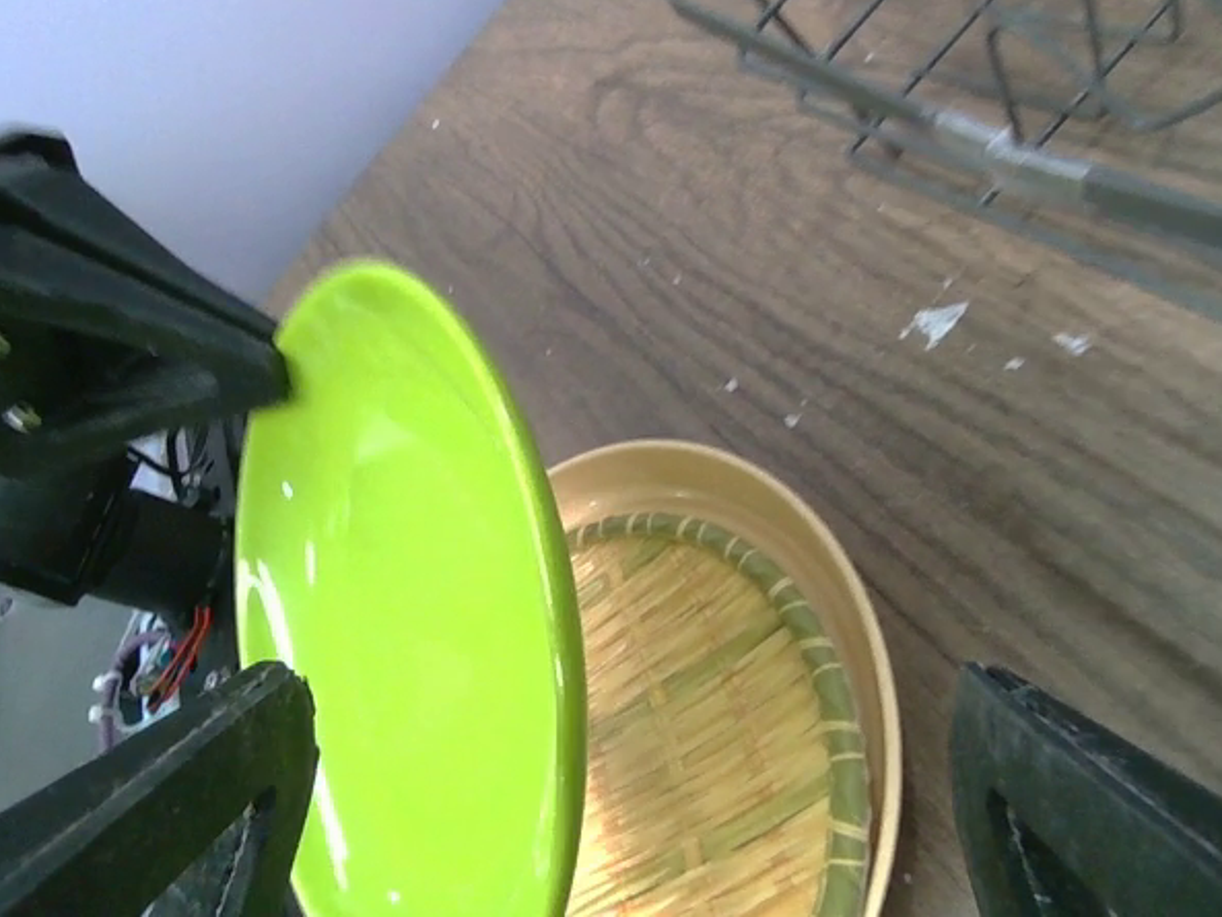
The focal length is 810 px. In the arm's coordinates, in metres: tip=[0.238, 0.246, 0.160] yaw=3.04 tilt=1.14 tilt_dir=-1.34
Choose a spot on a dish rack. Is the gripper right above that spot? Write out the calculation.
Dish rack: at (1023, 77)
Spot straight below the gripper: (979, 844)
Gap right in the image ≈ 0.074 m
Gap up in the image ≈ 0.244 m
Image right, in the arm's axes = (cos(yaw), sin(yaw)) = (cos(3.04), sin(3.04)) = (-0.995, 0.101)
Image up, in the arm's axes = (-sin(yaw), cos(yaw)) = (-0.101, -0.995)
Move = gap right × image right + gap up × image up = 0.074 × (-0.995, 0.101) + 0.244 × (-0.101, -0.995) = (-0.098, -0.235) m
Goal = tip + move = (0.238, 0.246) + (-0.098, -0.235) = (0.140, 0.011) m
Length of the move = √((-0.098)² + (-0.235)²) = 0.255 m
Lined up (within 0.02 m)? 0.255 ≥ 0.02, so no
